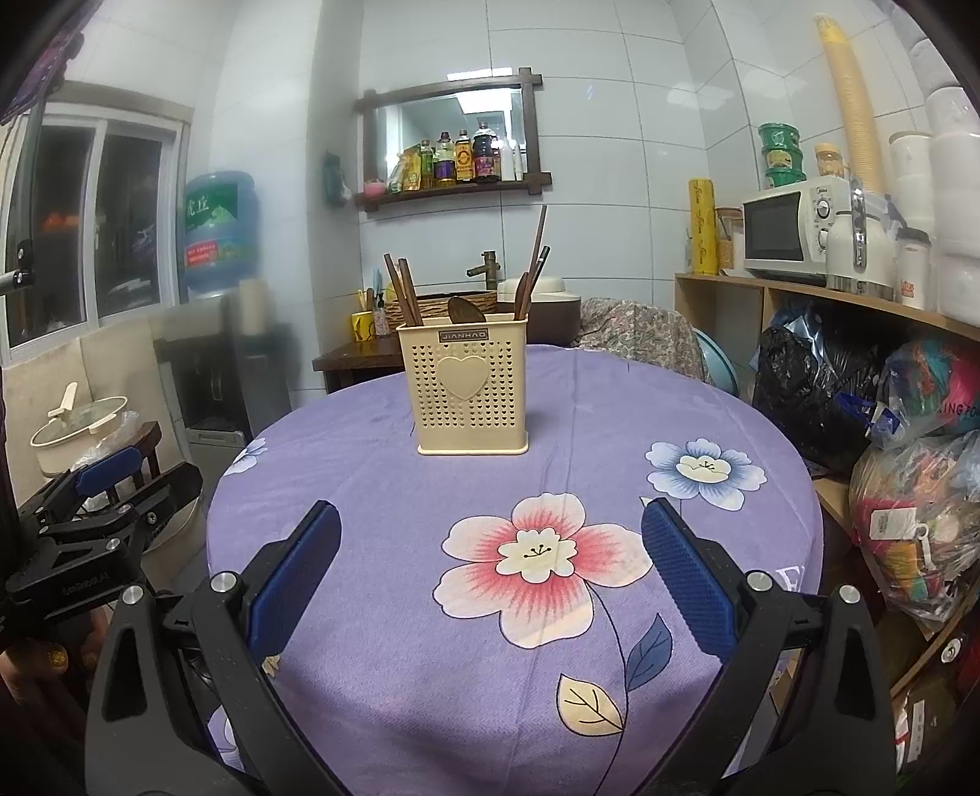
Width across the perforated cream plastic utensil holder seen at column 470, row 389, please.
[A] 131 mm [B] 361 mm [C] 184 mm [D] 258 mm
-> A
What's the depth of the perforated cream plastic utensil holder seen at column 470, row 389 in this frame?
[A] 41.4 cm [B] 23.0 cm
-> A
